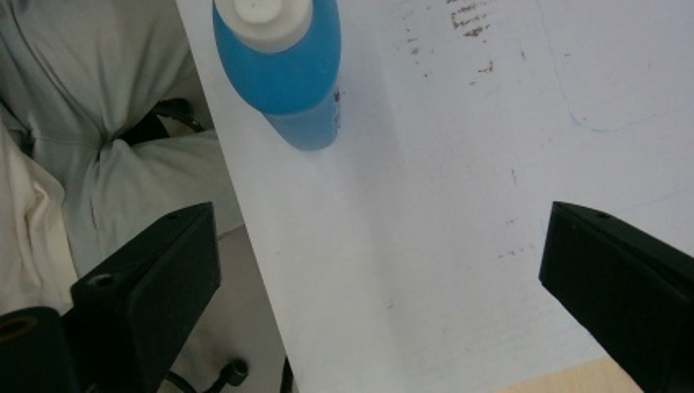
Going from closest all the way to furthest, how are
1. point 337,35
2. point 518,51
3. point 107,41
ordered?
1. point 337,35
2. point 518,51
3. point 107,41

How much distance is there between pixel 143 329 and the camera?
63 mm

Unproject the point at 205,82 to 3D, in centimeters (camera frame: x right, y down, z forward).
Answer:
(-12.1, -9.8, 30.6)

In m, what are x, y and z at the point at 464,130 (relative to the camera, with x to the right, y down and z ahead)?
(0.104, -0.058, 0.313)

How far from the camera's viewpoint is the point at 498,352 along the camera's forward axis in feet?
1.054

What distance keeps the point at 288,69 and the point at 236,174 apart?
7.40 inches

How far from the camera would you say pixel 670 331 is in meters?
0.061

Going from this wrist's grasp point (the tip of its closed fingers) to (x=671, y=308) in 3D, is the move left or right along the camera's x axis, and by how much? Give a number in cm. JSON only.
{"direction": "right", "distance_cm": 4.7}

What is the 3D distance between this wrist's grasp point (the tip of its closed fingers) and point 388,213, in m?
0.204

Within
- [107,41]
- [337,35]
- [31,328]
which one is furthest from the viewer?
[107,41]

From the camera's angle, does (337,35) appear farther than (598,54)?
No

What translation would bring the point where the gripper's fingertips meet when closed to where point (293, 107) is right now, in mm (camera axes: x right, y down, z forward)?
(-31, -44, 39)

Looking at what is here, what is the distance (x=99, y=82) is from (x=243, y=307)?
2.251ft

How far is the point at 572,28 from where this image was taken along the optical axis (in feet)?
1.025

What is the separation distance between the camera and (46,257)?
38.3 cm

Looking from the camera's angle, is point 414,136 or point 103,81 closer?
point 414,136

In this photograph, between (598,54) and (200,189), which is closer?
(598,54)

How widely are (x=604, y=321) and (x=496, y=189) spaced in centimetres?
25.4

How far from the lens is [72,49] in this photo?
0.413 m

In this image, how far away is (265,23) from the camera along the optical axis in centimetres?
11.4

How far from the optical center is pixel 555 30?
31.2 cm

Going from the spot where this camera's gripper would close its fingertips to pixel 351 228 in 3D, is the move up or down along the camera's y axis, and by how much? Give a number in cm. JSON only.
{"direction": "down", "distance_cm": 2.2}

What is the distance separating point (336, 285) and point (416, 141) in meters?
0.145

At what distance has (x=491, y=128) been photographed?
314 mm

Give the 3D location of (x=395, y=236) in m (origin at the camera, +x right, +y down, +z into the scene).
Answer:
(0.043, 0.036, 0.315)

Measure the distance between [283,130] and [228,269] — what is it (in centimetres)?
84.2
